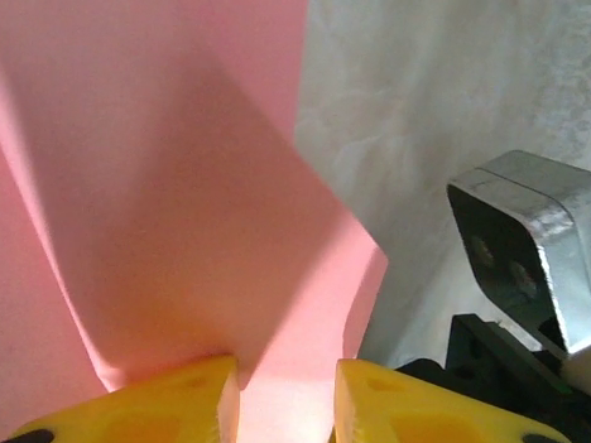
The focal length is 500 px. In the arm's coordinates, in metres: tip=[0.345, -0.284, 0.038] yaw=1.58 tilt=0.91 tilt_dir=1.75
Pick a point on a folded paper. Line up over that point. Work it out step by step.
Folded paper: at (140, 147)
Where the gripper would land: (256, 365)
Error right in the picture ≈ -0.017 m
Error up in the picture ≈ 0.046 m
Picture right, in the arm's axes = (cos(yaw), sin(yaw)) = (cos(1.58), sin(1.58)) = (-0.009, 1.000)
Picture up, in the arm's axes = (-sin(yaw), cos(yaw)) = (-1.000, -0.009)
Move = error right * picture right + error up * picture up = -0.017 * (-0.009, 1.000) + 0.046 * (-1.000, -0.009) = (-0.046, -0.017) m
New position = tip + move = (0.345, -0.284) + (-0.046, -0.017) = (0.299, -0.301) m
Length of the move = sqrt((-0.046)^2 + (-0.017)^2) = 0.049 m
Lined up before moving (within 0.02 m)? 0.049 >= 0.02, so no
